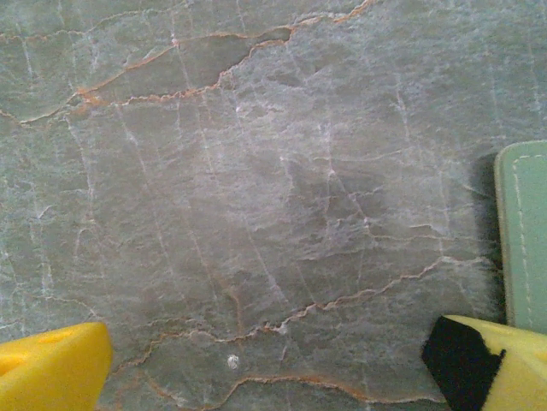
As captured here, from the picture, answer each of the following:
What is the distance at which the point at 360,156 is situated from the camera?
0.313 feet

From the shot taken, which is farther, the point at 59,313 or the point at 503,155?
the point at 59,313

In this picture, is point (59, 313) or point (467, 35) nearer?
point (467, 35)

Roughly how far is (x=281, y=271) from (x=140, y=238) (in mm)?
46

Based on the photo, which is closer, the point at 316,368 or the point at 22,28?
the point at 316,368

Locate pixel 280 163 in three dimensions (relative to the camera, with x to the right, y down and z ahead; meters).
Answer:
(0.003, -0.012, 0.100)

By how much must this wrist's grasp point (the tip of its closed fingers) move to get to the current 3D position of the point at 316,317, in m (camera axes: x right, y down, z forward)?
(0.012, -0.003, 0.003)

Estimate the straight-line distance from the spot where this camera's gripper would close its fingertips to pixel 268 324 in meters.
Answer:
0.006

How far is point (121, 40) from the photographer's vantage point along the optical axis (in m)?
0.11

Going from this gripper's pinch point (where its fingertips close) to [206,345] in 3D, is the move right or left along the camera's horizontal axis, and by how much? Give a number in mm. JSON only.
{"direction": "left", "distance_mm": 20}

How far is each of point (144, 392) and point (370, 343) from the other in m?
0.07

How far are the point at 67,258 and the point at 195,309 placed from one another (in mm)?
48

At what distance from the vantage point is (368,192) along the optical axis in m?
0.10

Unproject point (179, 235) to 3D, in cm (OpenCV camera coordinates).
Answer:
(-2.8, 0.9, 10.5)

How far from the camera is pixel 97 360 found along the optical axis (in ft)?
0.29

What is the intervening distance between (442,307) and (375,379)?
0.089 feet

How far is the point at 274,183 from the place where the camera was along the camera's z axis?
0.327 ft

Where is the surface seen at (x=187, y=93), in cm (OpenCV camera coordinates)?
(-2.6, -3.5, 10.6)

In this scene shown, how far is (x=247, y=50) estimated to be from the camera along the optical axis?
102mm

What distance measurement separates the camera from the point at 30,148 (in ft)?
0.38

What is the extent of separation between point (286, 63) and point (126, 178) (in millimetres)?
62

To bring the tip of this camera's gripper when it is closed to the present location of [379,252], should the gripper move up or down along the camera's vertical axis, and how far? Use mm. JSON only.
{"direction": "up", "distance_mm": 22}

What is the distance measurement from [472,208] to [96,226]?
11.4 cm

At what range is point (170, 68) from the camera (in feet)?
0.35

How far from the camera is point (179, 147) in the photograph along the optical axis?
10.6cm
